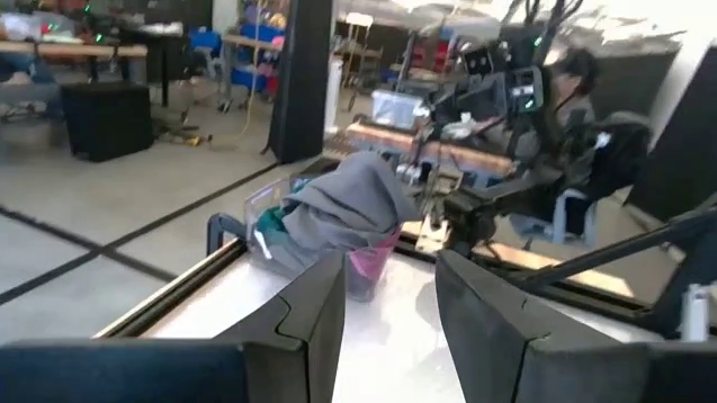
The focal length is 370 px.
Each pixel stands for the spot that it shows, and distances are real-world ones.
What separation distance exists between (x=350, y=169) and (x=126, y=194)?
2664 millimetres

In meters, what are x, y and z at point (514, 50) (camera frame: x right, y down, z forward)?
(0.225, -0.218, 0.521)

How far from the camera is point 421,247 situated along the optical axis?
0.734 meters

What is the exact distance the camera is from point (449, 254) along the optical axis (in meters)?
0.102

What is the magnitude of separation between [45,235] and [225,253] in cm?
209.1

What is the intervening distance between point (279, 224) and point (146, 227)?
206.6 cm

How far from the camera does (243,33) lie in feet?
15.469

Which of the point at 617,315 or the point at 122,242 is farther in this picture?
the point at 122,242

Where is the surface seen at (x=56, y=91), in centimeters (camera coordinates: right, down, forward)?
(-254.0, -92.4, 306.7)

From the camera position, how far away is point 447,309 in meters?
0.094

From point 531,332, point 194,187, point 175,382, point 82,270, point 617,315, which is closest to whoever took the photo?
point 175,382

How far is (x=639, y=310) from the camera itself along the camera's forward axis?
25.54 inches

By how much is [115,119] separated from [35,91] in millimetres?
610

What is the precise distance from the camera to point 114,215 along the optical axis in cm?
233.4

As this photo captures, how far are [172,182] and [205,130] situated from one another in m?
1.560

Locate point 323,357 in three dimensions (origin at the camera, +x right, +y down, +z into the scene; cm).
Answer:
(-0.7, 3.0, 7.0)

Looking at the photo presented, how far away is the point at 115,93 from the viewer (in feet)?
9.895

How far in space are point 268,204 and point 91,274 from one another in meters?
1.710

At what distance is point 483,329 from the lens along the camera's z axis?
7.5 centimetres

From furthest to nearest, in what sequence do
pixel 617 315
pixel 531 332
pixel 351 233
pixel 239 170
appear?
pixel 239 170 > pixel 617 315 > pixel 351 233 > pixel 531 332

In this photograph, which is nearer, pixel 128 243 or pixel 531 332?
pixel 531 332

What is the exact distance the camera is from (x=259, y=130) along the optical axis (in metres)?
4.651

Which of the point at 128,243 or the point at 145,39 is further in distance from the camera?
the point at 145,39
